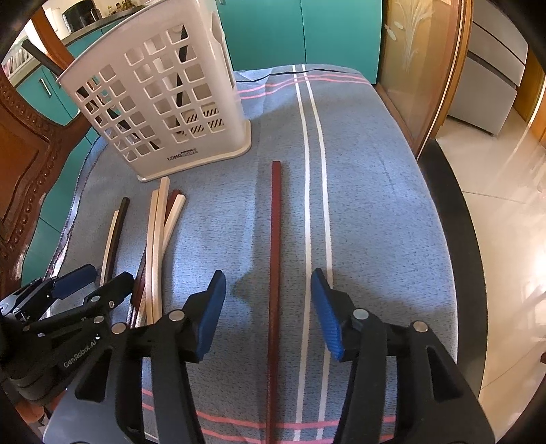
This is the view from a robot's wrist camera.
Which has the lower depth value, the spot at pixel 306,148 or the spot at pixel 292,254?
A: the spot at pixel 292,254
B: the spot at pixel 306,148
A
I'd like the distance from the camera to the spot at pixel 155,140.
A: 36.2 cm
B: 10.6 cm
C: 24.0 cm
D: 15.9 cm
D
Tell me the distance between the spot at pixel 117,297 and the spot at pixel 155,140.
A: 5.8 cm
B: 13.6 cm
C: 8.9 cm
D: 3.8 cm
B
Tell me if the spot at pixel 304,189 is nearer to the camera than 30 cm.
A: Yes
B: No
A
